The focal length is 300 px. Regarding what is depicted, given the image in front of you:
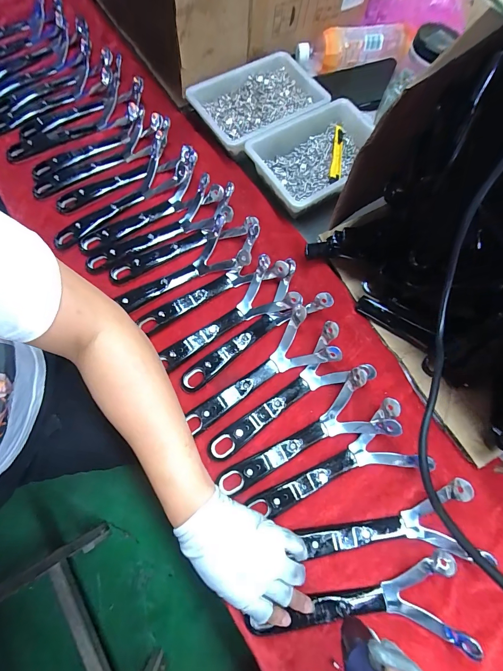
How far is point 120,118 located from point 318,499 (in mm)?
672

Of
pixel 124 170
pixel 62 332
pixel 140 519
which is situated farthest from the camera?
pixel 140 519

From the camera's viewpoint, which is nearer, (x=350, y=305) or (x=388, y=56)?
(x=350, y=305)

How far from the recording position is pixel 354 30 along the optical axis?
54.2cm

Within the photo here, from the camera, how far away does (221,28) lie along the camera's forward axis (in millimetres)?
498

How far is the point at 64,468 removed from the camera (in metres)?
0.47

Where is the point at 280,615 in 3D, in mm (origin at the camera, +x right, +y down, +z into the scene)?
(30, 286, 306)

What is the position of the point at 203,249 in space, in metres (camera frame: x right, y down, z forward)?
(-0.073, -0.130, 0.453)

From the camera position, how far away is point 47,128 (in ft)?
1.72

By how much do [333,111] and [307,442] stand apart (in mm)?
529

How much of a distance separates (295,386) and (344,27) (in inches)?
25.88

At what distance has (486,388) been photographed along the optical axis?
380 millimetres

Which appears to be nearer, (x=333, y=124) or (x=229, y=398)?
(x=229, y=398)

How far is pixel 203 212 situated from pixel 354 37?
436mm

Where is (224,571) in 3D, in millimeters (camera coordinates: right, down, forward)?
(-25, 220, 279)

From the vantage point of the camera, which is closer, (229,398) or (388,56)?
(229,398)

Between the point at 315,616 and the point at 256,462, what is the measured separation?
0.16m

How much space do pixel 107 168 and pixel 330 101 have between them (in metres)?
0.39

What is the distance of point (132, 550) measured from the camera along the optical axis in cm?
88.0

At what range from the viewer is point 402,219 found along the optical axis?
39.7cm

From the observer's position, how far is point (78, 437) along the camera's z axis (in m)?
0.45

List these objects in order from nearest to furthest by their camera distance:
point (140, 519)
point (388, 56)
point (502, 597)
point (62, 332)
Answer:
point (62, 332) < point (502, 597) < point (388, 56) < point (140, 519)

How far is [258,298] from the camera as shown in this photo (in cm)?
42.9
